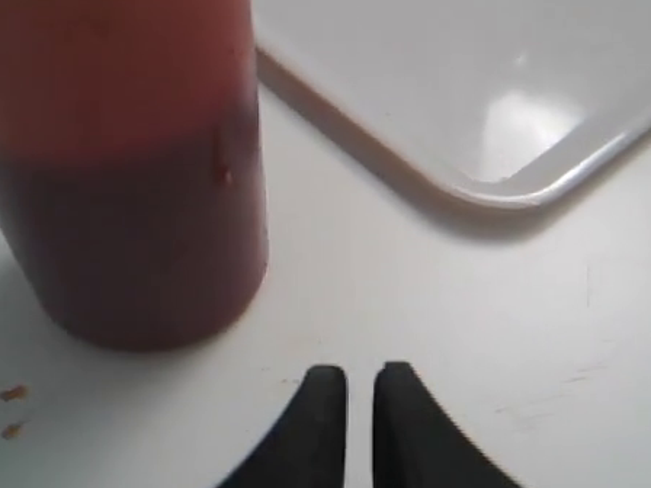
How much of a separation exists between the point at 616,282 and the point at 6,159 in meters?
0.174

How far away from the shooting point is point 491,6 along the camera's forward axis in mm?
310

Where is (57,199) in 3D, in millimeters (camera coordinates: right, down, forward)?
(-54, -9, 146)

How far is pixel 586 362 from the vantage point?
20.3 cm

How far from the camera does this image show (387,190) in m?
0.242

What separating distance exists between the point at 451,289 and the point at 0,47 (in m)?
0.142

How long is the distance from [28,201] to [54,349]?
2.51 inches

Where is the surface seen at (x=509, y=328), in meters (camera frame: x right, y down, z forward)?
(0.054, 0.025, 0.209)

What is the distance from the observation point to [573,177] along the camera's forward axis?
247mm

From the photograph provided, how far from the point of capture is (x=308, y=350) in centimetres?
20.2

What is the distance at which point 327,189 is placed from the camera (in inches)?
9.48

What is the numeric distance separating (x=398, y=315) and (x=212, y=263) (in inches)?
2.44

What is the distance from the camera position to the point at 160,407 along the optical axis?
0.190 m

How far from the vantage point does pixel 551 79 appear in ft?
0.922

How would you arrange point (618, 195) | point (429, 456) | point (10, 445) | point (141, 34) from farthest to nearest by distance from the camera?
point (618, 195) > point (10, 445) > point (141, 34) > point (429, 456)

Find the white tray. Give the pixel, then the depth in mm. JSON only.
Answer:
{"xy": [518, 68], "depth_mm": 284}

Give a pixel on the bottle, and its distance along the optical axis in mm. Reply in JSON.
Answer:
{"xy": [112, 156], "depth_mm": 137}

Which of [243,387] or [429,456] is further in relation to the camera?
[243,387]

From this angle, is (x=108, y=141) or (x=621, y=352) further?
(x=621, y=352)
